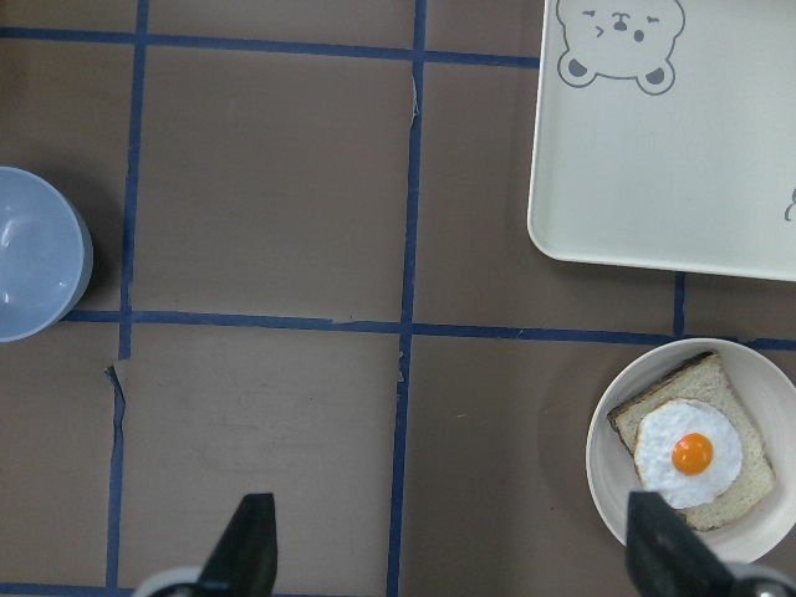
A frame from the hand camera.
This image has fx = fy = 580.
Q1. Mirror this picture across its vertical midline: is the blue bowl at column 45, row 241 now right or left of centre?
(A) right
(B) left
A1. A

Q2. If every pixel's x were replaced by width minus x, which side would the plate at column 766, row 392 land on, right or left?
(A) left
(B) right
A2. A

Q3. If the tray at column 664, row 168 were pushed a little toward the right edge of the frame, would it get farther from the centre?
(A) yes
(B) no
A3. A

